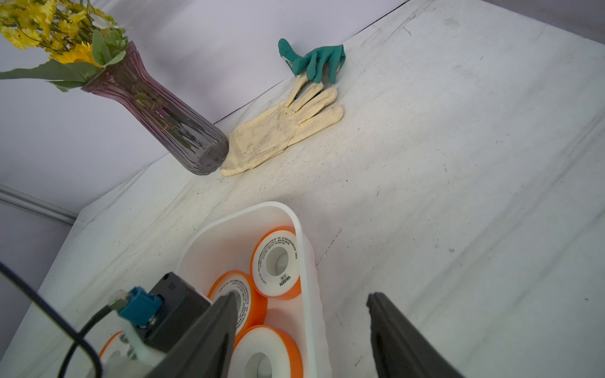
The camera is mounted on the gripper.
Query: Measure how far the spot at pixel [135, 232] and the spot at pixel [410, 238] are from each other. Use millimetres.
Result: Somewhere around 534 mm.
Query: How far does the spot at pixel [135, 232] lie from the point of view of this shot? Use millimetres.
Result: Around 463 mm.
Query: What distance separates the spot at pixel [410, 238] from the camera? Use millimetres.
Result: Roughly 217 mm from the viewpoint.
Query: Need depth of the spot at pixel [437, 271] from the camera. Use millimetres.
Result: Somewhere near 193 mm.
Query: Estimate the camera's range to the spot at pixel [339, 250]. Use millimetres.
Result: Estimated at 243 mm.
Query: Estimate the distance from the camera to the spot at pixel [341, 156]. Use millimetres.
Result: It's about 311 mm away.
